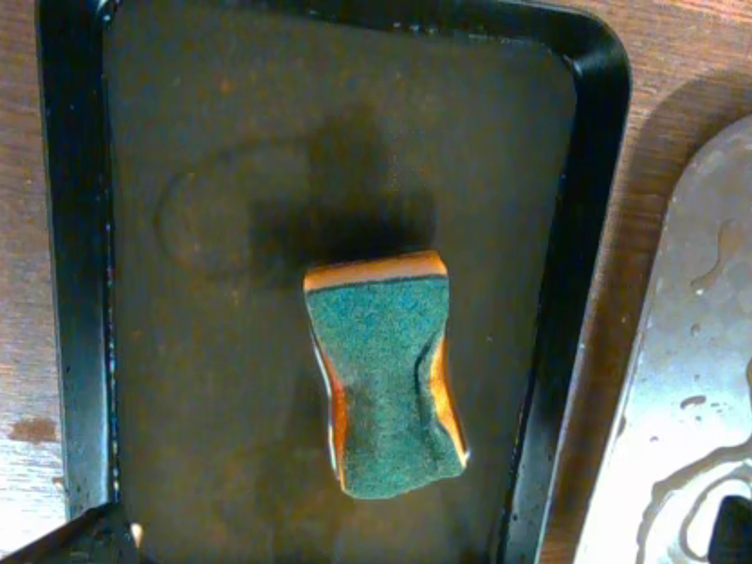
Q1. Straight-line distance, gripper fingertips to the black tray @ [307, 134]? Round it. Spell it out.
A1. eighteen centimetres

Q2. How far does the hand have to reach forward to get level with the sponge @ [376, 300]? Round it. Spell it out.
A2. thirteen centimetres

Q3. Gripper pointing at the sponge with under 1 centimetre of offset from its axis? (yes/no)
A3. no

